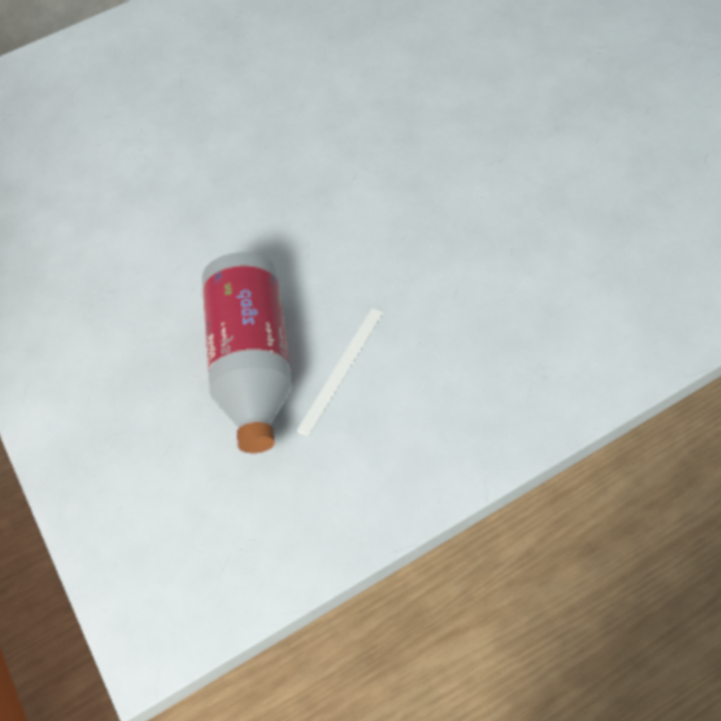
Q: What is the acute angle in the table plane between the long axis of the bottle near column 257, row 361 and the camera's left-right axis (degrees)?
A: 82
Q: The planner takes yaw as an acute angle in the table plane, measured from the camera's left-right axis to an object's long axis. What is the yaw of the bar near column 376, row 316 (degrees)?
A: 62
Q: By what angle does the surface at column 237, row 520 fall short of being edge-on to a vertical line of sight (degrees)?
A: 90
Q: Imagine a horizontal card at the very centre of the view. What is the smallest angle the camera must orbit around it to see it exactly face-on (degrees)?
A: 32
